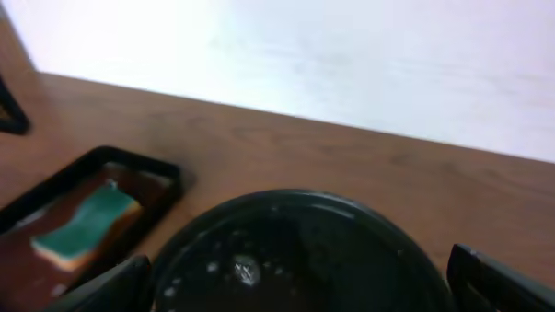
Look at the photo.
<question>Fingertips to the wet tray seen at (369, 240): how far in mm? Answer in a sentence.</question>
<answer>The straight-line distance between the gripper tips and the wet tray seen at (369, 240) is 340 millimetres.</answer>
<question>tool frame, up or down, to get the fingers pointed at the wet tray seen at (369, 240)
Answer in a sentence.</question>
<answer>To aim directly at the wet tray seen at (369, 240), the end effector must shift, in its own frame, down.</answer>
